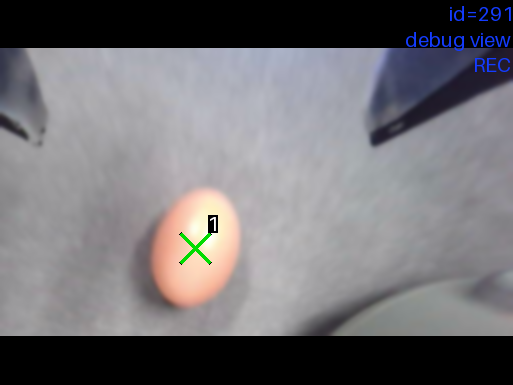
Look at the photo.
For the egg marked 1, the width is 1.8 in.
